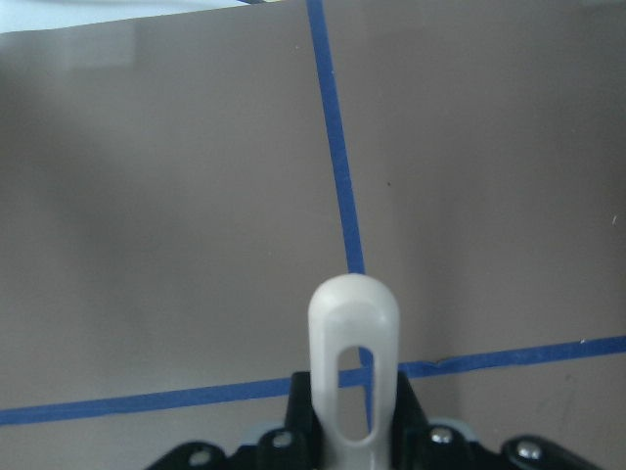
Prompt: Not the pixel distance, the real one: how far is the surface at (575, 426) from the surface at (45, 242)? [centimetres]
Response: I'd say 33.9 centimetres.

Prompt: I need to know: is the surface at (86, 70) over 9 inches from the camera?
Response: yes

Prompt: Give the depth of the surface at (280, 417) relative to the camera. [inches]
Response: That's 10.6 inches.

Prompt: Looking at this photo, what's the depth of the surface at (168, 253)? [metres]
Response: 0.279 metres from the camera.

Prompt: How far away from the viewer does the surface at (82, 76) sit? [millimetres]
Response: Maybe 288 millimetres.

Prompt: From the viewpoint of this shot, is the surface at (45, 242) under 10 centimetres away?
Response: no

